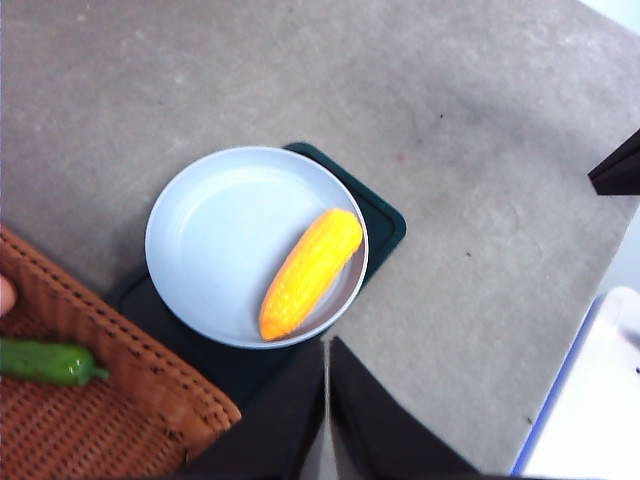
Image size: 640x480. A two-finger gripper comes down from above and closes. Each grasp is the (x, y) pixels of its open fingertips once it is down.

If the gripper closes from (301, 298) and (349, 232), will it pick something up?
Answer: No

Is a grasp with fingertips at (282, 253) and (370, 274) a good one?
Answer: Yes

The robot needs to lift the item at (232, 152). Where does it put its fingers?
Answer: [[285, 242], [374, 245]]

